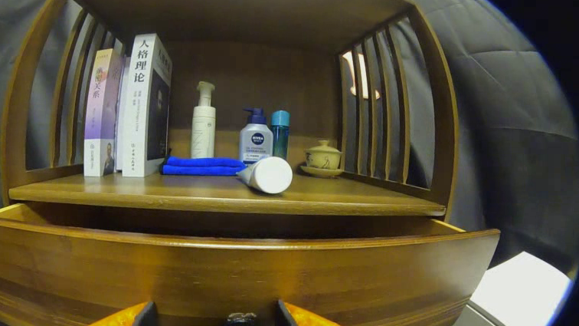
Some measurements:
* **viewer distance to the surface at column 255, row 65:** 23 in
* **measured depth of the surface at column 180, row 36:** 20 in
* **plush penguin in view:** no
